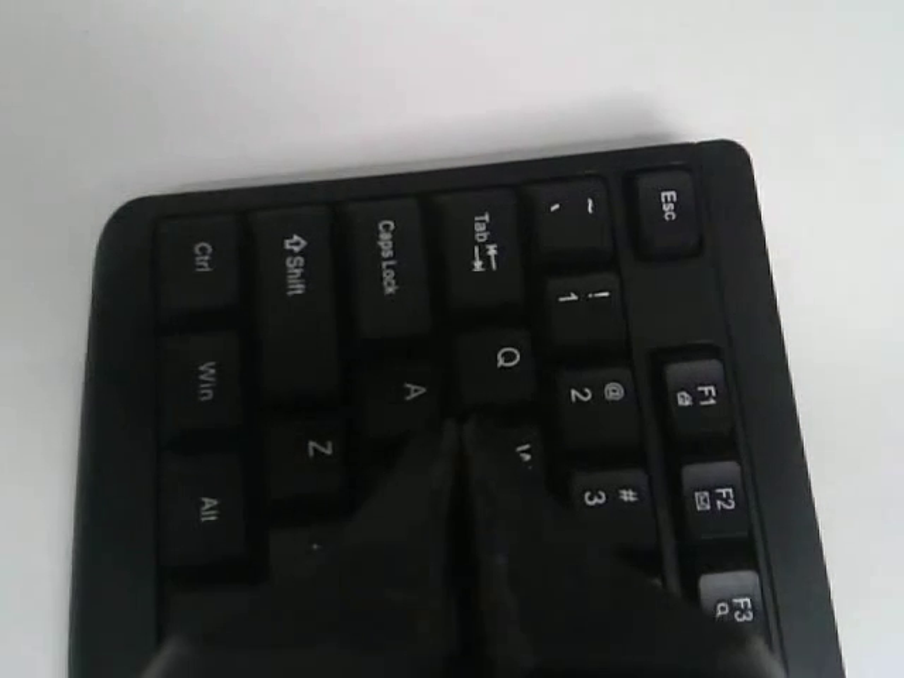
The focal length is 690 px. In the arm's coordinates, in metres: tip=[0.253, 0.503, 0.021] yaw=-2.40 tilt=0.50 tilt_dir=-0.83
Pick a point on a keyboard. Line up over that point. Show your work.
Keyboard: pixel (288, 269)
Going straight down, the gripper lands at: (454, 485)
Offset right in the image ≈ -0.034 m
Offset up in the image ≈ 0.044 m
Image right, in the arm's axes = (cos(yaw), sin(yaw)) = (cos(-2.40), sin(-2.40)) = (-0.737, -0.675)
Image up, in the arm's axes = (-sin(yaw), cos(yaw)) = (0.675, -0.737)
Move = offset right × image right + offset up × image up = -0.034 × (-0.737, -0.675) + 0.044 × (0.675, -0.737) = (0.055, -0.009) m
New position = tip + move = (0.253, 0.503) + (0.055, -0.009) = (0.308, 0.494) m
Length of the move = √(0.055² + (-0.009)²) = 0.056 m
Already lined up (within 0.02 m)? 0.056 ≥ 0.02, so no
